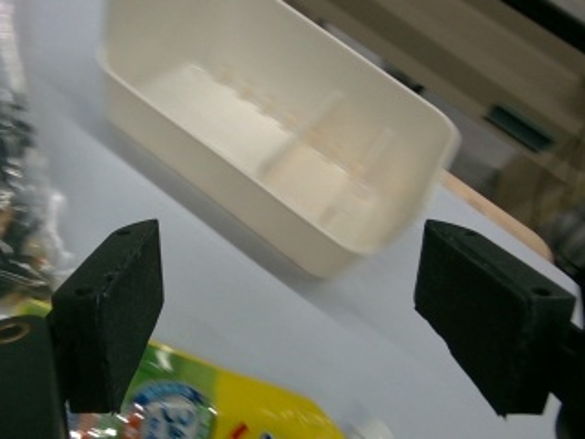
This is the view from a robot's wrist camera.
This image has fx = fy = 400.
farther from camera: pixel <265, 182> or pixel <510, 156>?
pixel <510, 156>

Depth reading at pixel <83, 176>?
0.247 m

Pixel <273, 319> is how far from the camera?
0.246 m

